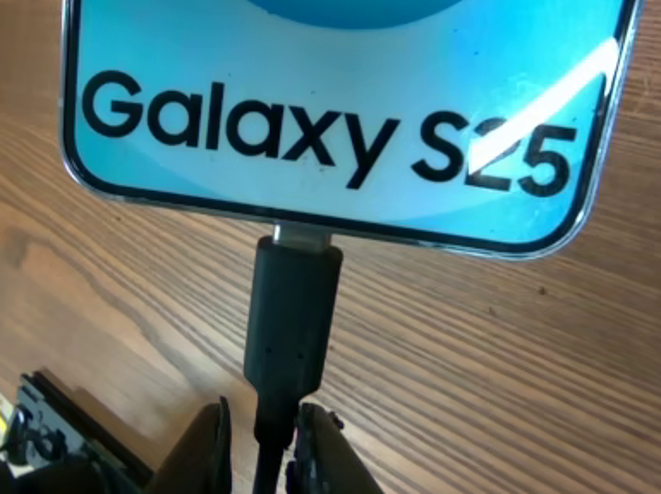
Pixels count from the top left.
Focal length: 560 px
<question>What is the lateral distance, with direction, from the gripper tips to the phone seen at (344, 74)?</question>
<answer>1 centimeter to the right</answer>
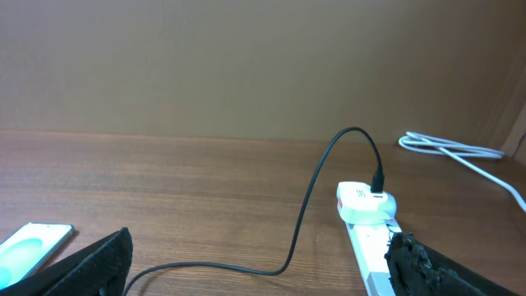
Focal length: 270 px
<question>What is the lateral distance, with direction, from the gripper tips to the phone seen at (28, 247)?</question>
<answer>28 centimeters to the left</answer>
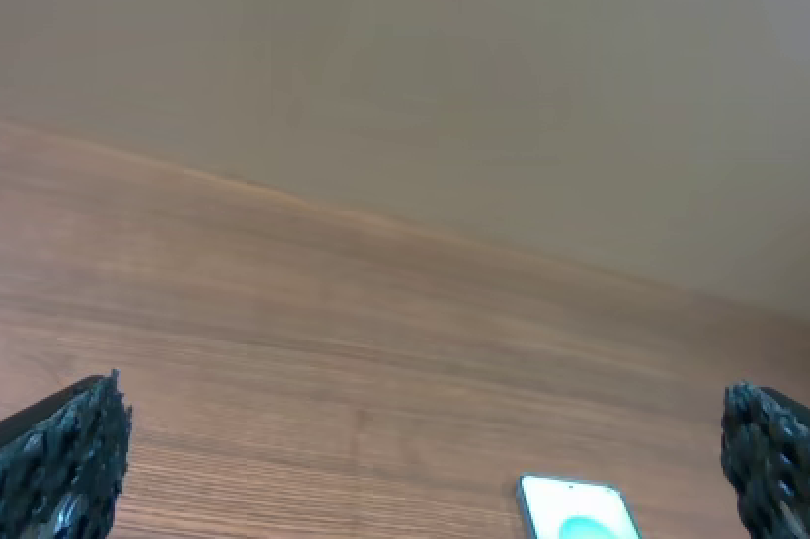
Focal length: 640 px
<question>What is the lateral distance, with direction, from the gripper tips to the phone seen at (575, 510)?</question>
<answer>8 centimeters to the right</answer>
